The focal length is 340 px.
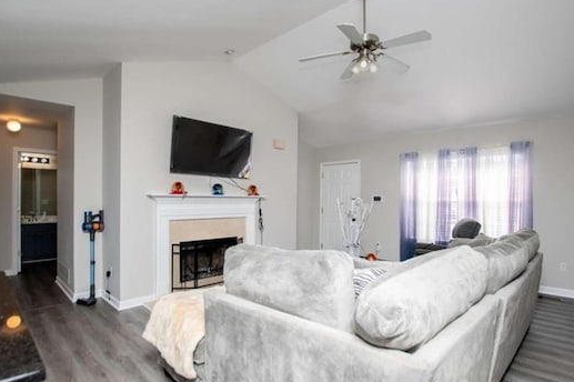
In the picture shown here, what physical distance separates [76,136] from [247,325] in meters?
3.73

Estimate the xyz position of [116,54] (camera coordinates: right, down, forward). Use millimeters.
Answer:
(-1742, -1385, 3576)

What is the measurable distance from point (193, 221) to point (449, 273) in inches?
136

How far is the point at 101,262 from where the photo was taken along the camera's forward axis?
422 centimetres

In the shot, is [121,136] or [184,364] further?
[121,136]

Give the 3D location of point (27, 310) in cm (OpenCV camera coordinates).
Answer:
(-275, 127, 364)

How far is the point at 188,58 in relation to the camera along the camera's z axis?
420 cm

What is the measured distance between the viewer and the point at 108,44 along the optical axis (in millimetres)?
3263

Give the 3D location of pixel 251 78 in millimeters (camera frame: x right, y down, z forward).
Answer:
(-515, -1655, 5076)

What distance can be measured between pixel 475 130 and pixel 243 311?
16.2 ft

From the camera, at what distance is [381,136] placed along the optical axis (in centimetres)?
619

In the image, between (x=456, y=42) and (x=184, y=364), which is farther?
(x=456, y=42)

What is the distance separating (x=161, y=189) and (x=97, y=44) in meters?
1.60

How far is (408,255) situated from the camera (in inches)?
223

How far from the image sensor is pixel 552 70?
3649mm

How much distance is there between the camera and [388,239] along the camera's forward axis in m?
6.11

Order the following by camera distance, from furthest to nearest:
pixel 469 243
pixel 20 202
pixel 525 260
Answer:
pixel 20 202 > pixel 469 243 > pixel 525 260

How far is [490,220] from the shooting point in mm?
4836

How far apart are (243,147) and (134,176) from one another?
4.98 ft

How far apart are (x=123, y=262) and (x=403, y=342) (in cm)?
345

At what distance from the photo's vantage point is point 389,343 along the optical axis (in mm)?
1092

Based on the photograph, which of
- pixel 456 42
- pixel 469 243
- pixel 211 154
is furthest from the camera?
pixel 211 154

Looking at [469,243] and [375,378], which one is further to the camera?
[469,243]
